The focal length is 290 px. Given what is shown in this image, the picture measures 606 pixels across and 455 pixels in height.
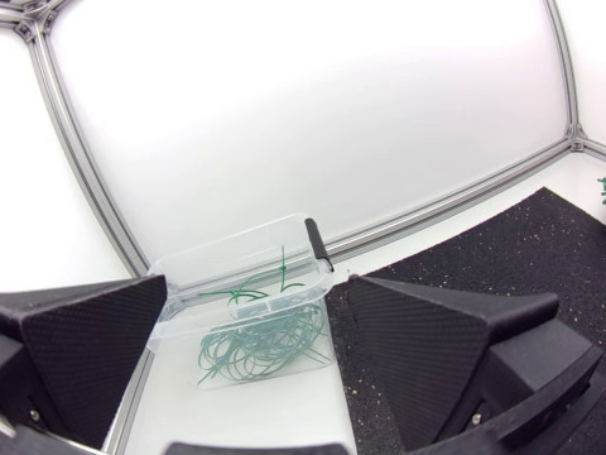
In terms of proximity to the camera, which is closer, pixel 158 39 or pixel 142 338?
pixel 142 338

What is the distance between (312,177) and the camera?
564mm

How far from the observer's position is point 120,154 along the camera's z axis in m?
0.481

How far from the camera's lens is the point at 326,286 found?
11.62 inches

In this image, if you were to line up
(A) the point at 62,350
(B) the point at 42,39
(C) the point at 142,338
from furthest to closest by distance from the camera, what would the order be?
(B) the point at 42,39 > (C) the point at 142,338 > (A) the point at 62,350

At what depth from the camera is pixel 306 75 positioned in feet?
1.557

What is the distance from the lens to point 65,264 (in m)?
0.363

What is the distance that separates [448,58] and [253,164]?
492mm

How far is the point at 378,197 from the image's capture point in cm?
60.4

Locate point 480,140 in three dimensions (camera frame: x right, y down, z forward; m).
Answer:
(0.444, -0.196, 0.582)

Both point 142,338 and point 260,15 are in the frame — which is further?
point 260,15

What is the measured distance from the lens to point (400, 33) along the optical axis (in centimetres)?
45.7

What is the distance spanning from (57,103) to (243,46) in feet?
1.287

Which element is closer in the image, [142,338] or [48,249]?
[142,338]

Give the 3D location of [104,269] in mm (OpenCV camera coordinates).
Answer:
(-392, 93, 469)

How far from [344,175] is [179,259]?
13.93 inches

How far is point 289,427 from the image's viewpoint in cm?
31.0

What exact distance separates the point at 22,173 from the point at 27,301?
19.28 inches

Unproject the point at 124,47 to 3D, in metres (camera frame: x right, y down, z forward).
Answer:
(-0.329, -0.345, 0.387)

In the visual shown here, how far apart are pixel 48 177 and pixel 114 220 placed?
17.4 cm

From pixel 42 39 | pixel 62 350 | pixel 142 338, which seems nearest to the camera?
pixel 62 350

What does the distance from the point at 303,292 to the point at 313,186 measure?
0.322m

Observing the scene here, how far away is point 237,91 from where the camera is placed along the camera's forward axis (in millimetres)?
470
